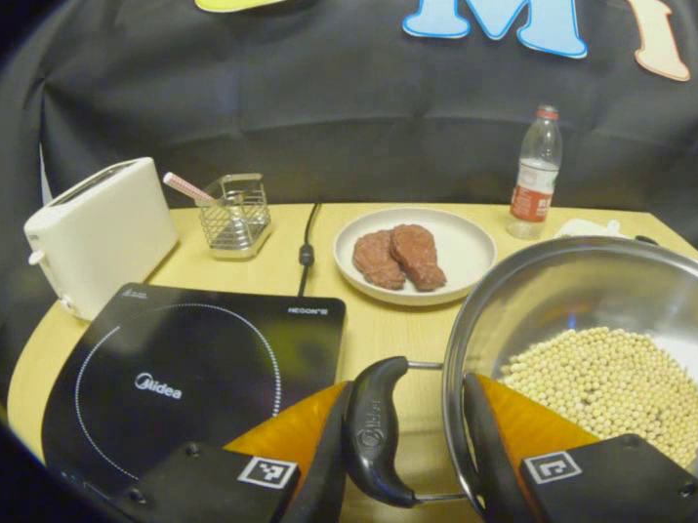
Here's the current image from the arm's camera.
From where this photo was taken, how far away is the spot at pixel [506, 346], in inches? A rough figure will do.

About 7 in from the camera.

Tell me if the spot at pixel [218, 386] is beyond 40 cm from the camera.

Nope.

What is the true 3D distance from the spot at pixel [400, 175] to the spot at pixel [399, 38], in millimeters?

~284 mm

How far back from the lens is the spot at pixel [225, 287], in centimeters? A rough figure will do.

It's roughly 40 cm from the lens.

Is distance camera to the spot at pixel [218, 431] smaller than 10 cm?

Nope.

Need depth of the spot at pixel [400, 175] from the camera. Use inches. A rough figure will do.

21 in or so.

